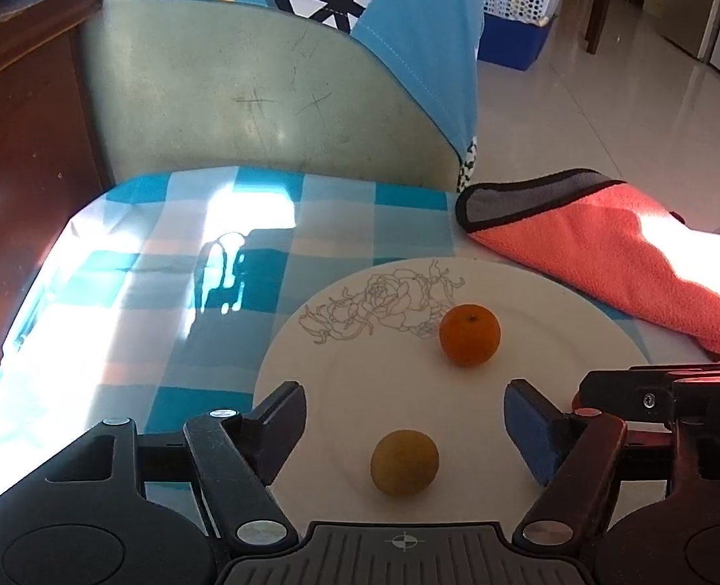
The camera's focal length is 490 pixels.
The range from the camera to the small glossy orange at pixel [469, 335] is 24.0cm.
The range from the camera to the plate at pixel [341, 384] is 23.8cm.
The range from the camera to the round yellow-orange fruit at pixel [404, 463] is 19.2cm.
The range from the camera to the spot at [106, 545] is 5.6cm.
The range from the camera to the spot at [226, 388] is 24.1cm.
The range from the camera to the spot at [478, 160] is 110.5cm.
